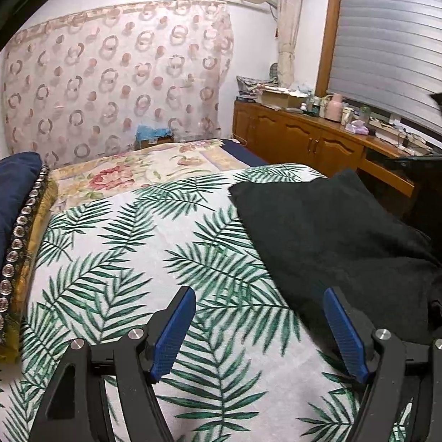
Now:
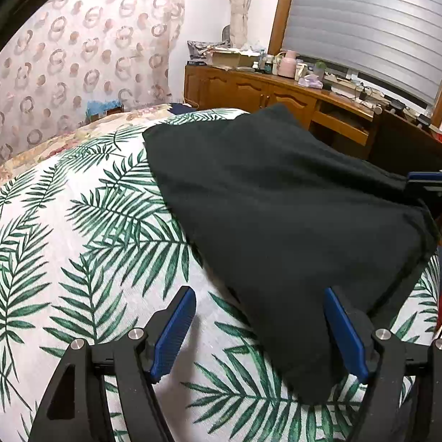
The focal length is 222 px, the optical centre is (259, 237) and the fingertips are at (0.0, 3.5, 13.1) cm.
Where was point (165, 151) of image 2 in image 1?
[256, 212]
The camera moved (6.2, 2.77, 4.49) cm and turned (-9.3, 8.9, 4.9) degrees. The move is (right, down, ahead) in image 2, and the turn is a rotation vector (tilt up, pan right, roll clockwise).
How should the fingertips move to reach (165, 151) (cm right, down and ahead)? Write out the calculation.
Match in image 1: (256, 212)
Lens distortion: too large to triangulate
Depth by eye ≈ 24.2 cm
Right of the camera ≈ -11.7 cm
Down from the camera ≈ -10.7 cm
From the fingertips = (right, down, depth) − fingertips = (-11.7, -10.7, 24.2) − (0.0, 3.5, 13.1) = (-11.7, -14.2, 11.1) cm
Is that point where the fingertips would close? no
